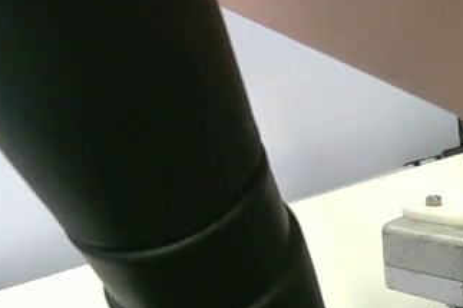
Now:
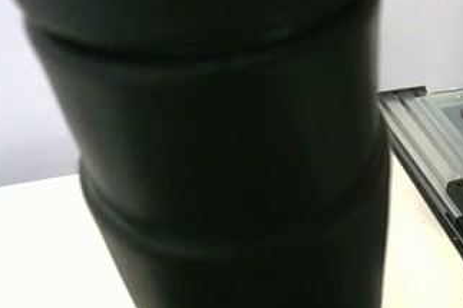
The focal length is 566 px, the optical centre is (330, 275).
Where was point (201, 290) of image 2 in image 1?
moved
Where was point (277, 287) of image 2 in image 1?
moved
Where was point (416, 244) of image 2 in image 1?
out of view
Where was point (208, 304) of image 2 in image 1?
moved
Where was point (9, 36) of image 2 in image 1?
hidden
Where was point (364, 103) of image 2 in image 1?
moved
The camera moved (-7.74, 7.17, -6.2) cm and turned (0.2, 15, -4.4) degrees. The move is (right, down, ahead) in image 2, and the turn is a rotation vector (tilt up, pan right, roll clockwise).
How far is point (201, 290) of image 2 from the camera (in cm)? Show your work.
In image 1: it moved, so can't triangulate
Depth: about 6.2 cm
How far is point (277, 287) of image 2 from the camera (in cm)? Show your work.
In image 1: it moved, so can't triangulate
Depth: about 6.3 cm
